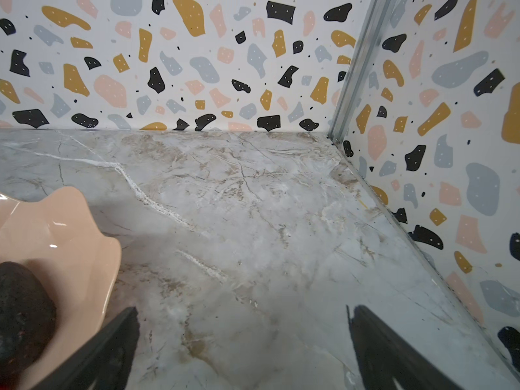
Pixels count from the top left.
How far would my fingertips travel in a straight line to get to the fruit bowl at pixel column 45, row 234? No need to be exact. around 236 mm
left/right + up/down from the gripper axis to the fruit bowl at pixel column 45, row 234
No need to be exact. 202 mm left; 44 mm down
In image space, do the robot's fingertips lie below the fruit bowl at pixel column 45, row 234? yes
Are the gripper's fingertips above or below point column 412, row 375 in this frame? above
